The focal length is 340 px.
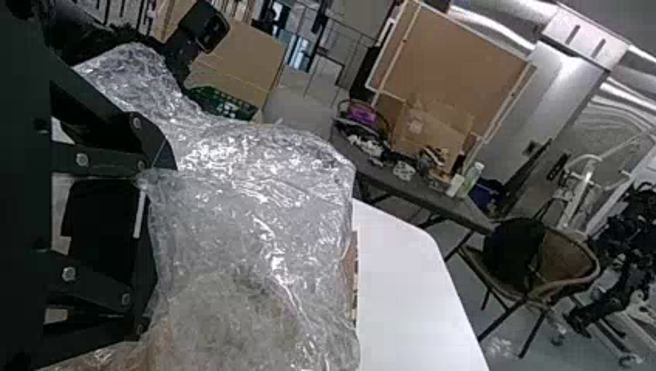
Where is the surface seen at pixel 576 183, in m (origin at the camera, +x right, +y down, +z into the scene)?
(2.173, -0.007, 2.979)

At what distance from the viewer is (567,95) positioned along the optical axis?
398.2cm

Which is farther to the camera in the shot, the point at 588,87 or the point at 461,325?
the point at 588,87

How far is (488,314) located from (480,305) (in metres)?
0.080

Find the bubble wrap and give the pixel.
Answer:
[263,224]

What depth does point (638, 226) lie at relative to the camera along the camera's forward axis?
230.7 cm

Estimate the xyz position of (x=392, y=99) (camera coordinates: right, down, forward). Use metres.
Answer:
(0.588, -0.843, 3.356)

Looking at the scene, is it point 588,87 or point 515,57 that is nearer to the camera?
point 515,57

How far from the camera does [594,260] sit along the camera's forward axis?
173.5 centimetres

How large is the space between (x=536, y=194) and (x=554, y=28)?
1892mm

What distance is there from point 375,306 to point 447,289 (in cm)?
20.1

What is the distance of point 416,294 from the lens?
0.596 metres

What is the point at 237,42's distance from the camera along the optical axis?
9.500ft

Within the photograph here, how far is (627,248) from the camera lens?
7.859 ft

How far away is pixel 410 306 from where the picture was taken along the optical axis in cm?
55.8

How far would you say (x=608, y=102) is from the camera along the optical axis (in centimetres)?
386.7

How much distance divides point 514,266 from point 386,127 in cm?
190.4

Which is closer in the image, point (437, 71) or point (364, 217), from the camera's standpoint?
point (364, 217)
